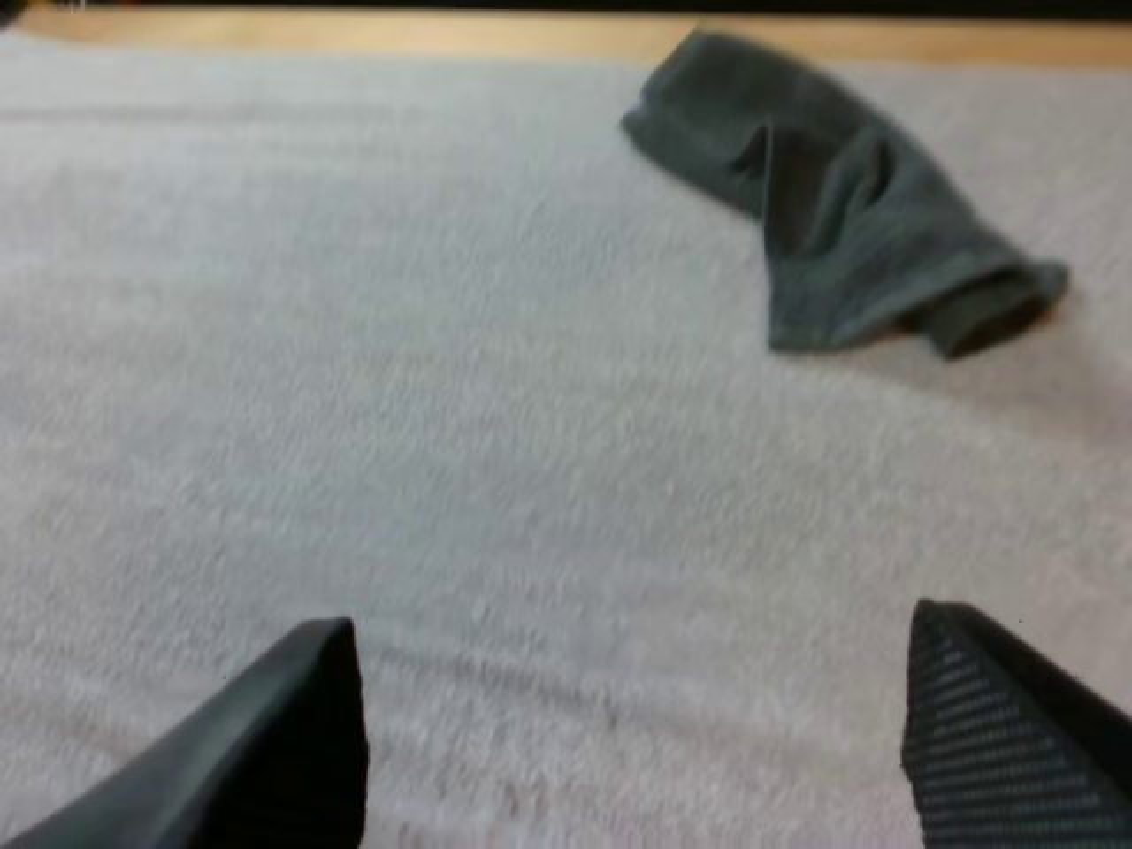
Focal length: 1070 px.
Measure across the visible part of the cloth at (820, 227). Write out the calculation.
Actual span ≈ 10.9 cm
Opposite edges: (771, 286), (901, 132)
Apparent span = √((901 - 771)² + (286 - 132)²) = 202 px
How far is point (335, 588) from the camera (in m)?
0.51
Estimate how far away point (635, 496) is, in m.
0.51
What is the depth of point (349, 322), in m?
0.63
